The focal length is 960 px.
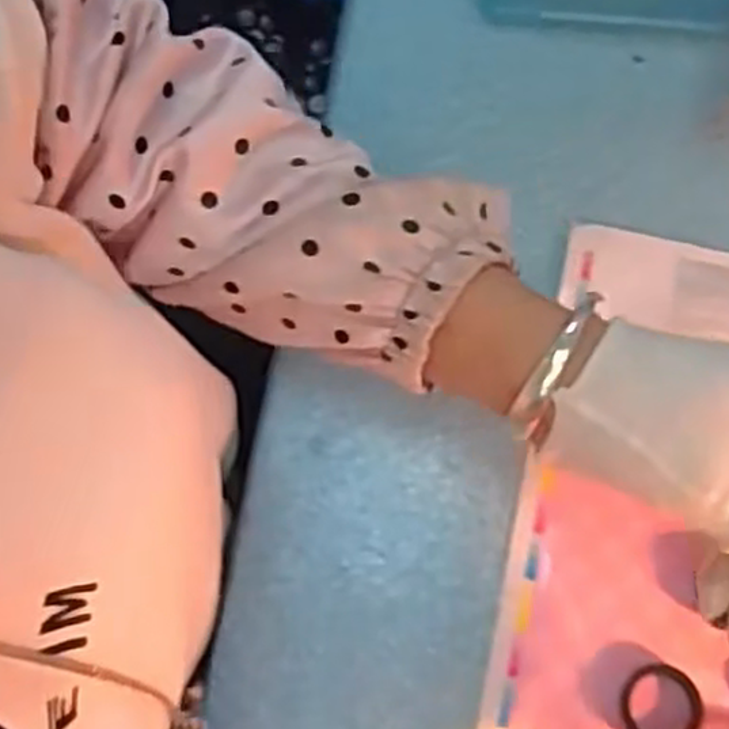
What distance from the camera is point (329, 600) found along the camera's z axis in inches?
16.85

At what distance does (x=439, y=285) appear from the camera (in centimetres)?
33.1

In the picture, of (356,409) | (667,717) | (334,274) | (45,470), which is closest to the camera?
(45,470)

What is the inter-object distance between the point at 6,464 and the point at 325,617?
0.712 ft

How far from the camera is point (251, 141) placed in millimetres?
345

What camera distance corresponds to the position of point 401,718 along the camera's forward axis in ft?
1.365

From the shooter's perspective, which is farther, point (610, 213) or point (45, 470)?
point (610, 213)

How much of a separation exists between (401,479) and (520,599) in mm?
72

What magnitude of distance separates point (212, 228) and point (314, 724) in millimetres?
212

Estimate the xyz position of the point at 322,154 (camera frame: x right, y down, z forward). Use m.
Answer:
(-0.016, -0.079, 0.355)

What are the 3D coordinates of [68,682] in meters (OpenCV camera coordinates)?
(-0.077, 0.083, 0.269)

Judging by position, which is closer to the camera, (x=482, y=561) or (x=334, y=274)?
(x=334, y=274)

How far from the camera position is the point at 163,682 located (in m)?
0.308

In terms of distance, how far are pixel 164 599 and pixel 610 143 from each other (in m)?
0.301

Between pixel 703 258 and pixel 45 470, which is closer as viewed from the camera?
pixel 45 470

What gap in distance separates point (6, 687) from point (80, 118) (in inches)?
7.29

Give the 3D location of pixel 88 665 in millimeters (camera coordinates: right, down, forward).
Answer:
(-74, 80, 275)

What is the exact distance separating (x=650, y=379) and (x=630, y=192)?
0.576 ft

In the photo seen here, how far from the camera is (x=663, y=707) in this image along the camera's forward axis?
1.325ft

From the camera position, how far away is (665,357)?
318mm

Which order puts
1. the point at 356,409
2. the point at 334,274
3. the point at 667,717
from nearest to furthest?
the point at 334,274 < the point at 667,717 < the point at 356,409

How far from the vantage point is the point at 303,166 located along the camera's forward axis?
347mm

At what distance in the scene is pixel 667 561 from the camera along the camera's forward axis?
422 mm
